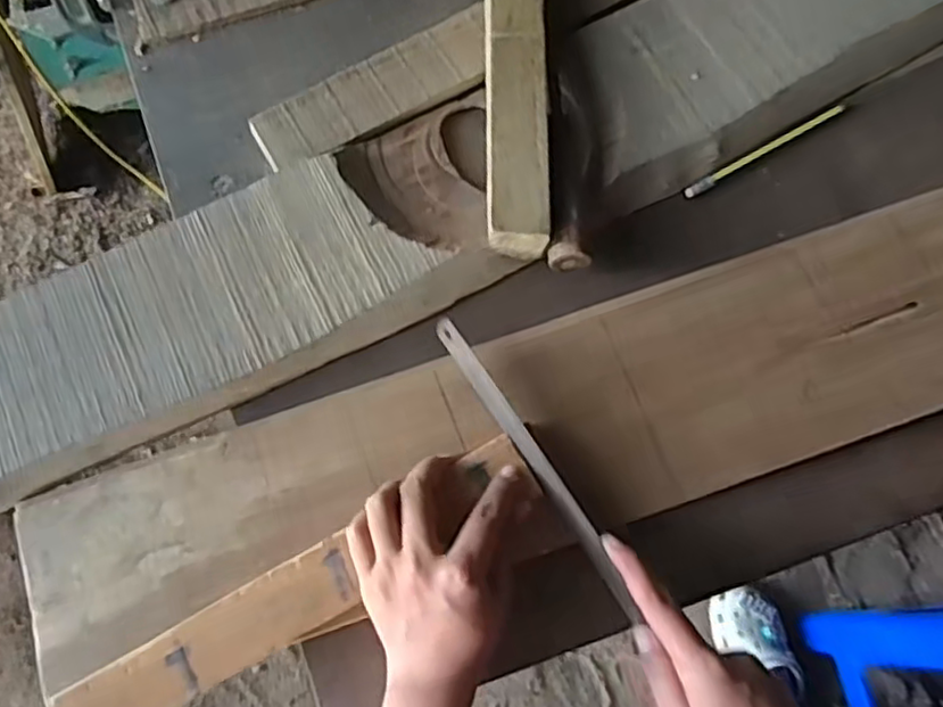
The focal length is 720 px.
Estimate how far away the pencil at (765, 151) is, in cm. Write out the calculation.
Opposite edges: (683, 197), (845, 104)
True span parallel to the image plane ≈ 13.3 cm
Span in the image = √((845 − 683)² + (197 − 104)²) = 187 px
Distance from the camera = focal length × true span / span in the image = 720 × 13.3 / 187 = 51.2 cm
